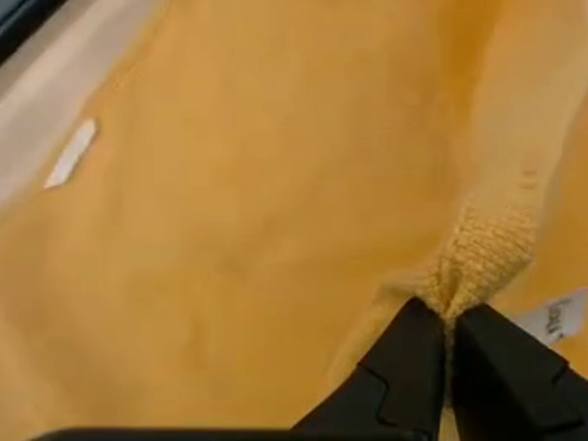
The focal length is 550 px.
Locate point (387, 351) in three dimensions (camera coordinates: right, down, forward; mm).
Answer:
(13, 18, 76)

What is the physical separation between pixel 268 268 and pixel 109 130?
0.184 metres

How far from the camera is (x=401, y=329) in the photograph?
0.085 m

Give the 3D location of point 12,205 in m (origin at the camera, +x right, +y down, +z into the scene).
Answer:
(-0.207, -0.011, 0.445)

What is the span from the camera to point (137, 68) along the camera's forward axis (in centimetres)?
48.9

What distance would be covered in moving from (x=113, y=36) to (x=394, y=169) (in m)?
0.288

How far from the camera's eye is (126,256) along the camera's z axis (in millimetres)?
403

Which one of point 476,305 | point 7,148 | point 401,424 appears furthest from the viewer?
point 7,148

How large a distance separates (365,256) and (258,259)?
2.87 inches

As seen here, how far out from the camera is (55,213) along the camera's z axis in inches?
17.06

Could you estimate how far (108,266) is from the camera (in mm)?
403

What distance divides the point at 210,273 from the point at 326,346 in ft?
0.314

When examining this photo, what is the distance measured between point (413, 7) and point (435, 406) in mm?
453

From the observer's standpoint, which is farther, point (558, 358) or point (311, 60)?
point (311, 60)

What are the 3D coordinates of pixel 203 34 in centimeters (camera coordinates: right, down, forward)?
(-7.6, -16.0, 49.3)

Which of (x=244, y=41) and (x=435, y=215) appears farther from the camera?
(x=244, y=41)

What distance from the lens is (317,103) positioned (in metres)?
0.434

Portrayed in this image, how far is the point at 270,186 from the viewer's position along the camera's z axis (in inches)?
16.00

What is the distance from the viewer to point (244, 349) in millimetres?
353

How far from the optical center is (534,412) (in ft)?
0.188

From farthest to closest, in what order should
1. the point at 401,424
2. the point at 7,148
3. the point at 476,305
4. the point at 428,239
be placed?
the point at 7,148, the point at 428,239, the point at 476,305, the point at 401,424

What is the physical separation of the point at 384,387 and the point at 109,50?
19.65 inches

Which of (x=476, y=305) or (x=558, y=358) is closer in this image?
(x=558, y=358)
